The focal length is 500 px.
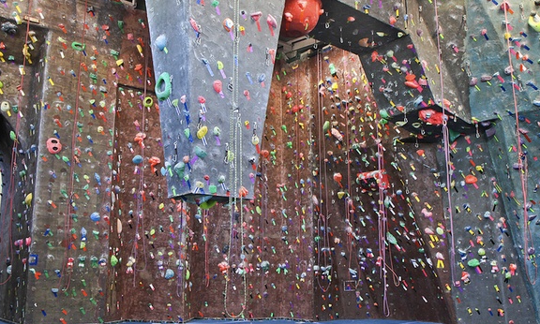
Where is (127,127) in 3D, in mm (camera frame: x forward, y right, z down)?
(7560, -2154, -518)

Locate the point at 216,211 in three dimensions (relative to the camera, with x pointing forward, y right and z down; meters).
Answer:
(8.11, -0.88, 0.80)

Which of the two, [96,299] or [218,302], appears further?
[218,302]

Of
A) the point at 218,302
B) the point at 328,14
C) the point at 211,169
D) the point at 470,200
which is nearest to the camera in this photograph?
the point at 211,169

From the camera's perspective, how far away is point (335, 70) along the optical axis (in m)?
8.36

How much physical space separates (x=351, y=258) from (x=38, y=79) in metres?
5.47

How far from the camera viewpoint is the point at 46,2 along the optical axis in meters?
6.79

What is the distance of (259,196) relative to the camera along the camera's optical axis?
8454mm

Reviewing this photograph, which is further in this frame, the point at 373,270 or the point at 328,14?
the point at 373,270

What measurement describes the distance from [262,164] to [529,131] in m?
4.12

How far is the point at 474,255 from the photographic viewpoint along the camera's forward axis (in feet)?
20.8

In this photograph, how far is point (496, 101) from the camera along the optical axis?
6.24 m

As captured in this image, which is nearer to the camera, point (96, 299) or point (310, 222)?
point (96, 299)

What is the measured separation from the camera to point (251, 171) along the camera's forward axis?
406 cm

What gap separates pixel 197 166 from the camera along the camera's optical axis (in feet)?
12.2

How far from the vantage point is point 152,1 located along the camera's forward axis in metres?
4.26

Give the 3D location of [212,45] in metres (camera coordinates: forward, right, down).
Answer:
(3.94, -0.45, -0.92)

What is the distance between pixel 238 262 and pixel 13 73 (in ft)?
14.2

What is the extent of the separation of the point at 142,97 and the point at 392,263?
4.68 metres

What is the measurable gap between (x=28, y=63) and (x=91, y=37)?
3.06 ft

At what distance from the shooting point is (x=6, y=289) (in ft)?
22.5

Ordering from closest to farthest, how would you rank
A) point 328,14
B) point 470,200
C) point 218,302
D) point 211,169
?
point 211,169
point 328,14
point 470,200
point 218,302

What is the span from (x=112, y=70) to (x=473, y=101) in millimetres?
5010
